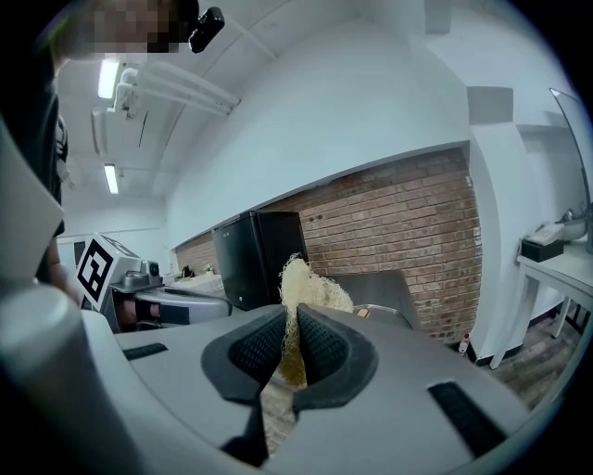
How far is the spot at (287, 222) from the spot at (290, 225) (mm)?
29

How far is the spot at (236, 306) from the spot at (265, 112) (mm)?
1601

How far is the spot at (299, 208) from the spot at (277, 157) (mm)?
447

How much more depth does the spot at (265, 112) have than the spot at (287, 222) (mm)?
303

